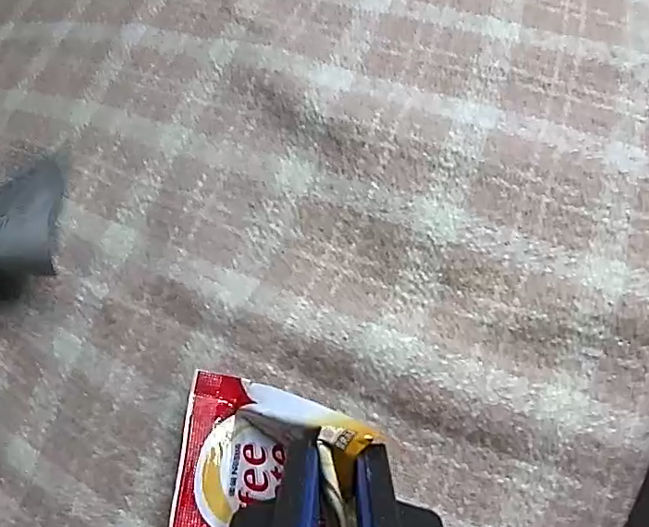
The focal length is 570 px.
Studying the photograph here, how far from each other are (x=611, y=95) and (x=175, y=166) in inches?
5.74

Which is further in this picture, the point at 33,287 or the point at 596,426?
the point at 33,287

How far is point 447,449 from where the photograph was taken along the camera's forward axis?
13.6 centimetres

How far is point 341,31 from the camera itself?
19.2 cm

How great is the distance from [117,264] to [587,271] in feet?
0.468

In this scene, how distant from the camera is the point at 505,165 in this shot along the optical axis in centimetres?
16.0

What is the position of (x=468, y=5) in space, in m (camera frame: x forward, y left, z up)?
(0.186, -0.051, 0.094)

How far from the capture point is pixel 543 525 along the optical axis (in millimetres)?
124

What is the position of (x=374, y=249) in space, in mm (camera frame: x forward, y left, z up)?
(160, -14, 4)

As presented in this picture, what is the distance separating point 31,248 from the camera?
16.6 cm

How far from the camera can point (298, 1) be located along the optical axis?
0.665ft

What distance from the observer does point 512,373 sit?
138mm

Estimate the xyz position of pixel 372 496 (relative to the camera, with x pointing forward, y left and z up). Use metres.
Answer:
(0.099, -0.009, -0.043)

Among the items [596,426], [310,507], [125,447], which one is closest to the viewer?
[310,507]

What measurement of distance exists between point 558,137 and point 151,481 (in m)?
0.158

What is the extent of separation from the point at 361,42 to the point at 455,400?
0.405ft

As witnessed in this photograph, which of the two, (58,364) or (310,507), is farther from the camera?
(58,364)

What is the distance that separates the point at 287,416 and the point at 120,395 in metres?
0.059

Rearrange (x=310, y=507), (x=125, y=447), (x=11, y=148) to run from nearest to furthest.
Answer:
1. (x=310, y=507)
2. (x=125, y=447)
3. (x=11, y=148)

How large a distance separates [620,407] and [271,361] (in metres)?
0.095

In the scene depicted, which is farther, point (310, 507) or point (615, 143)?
point (615, 143)

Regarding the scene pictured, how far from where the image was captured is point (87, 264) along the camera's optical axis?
0.591ft

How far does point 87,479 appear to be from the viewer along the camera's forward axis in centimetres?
15.3
